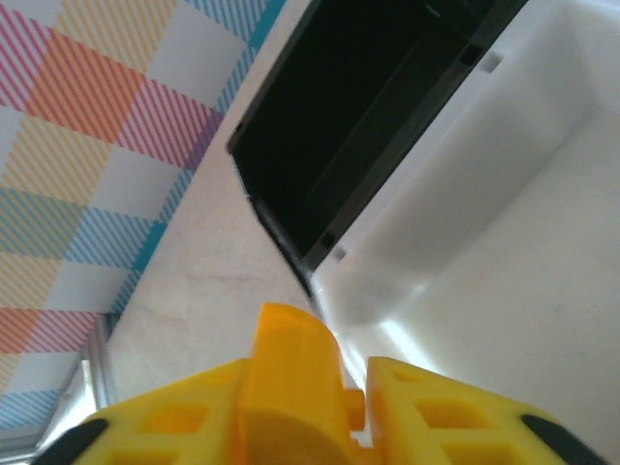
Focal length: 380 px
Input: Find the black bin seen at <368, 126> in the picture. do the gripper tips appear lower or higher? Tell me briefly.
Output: In the picture, the gripper tips appear lower than the black bin seen at <368, 126>.
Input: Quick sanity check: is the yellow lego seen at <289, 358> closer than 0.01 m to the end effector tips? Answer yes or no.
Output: no
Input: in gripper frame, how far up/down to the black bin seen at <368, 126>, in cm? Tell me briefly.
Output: You'd move 2.2 cm up.
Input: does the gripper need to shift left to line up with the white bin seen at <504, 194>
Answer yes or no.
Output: no
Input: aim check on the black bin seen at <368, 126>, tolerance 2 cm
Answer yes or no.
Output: no
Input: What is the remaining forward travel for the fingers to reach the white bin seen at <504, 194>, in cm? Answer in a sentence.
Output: Looking down the gripper's axis, the fingertips are behind the white bin seen at <504, 194> by 10.7 cm.
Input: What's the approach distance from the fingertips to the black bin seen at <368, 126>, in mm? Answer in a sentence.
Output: The remaining forward travel before the fingers are even with the black bin seen at <368, 126> is 206 mm.
